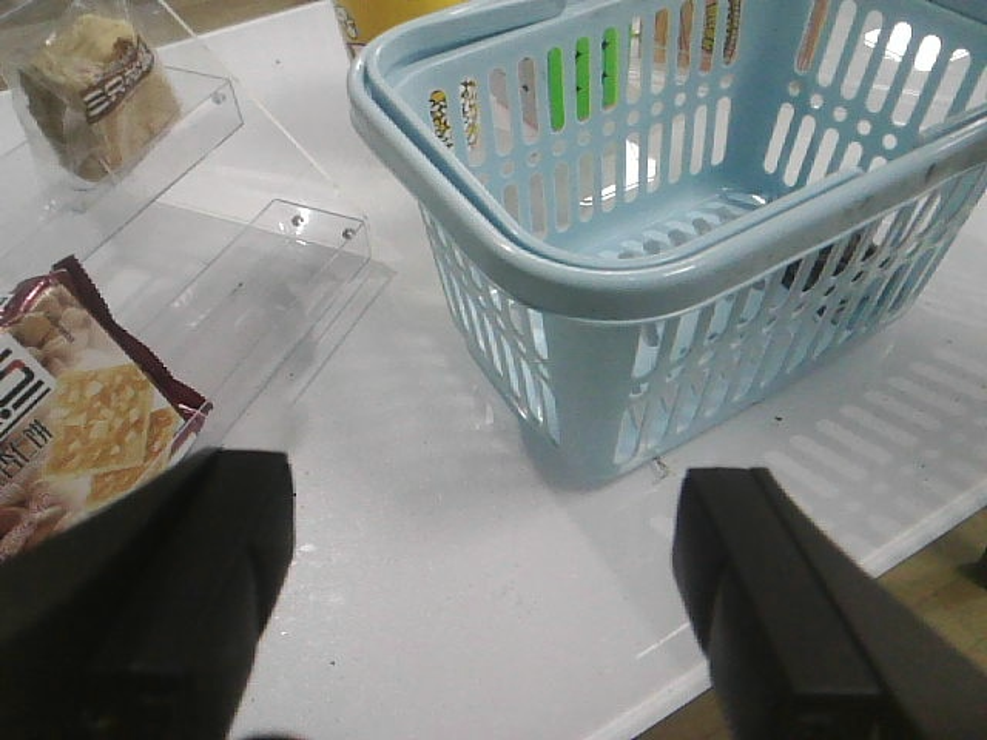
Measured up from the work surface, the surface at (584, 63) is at 14 cm.
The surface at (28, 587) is 30 cm above the work surface.
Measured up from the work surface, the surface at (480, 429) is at 0 cm.
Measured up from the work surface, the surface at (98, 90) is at 17 cm.
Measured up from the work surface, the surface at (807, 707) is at 29 cm.
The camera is 36 cm above the work surface.
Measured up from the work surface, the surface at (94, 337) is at 10 cm.
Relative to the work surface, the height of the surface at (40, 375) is 10 cm.
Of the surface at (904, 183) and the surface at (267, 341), the surface at (267, 341) is lower.
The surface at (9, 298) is 12 cm above the work surface.
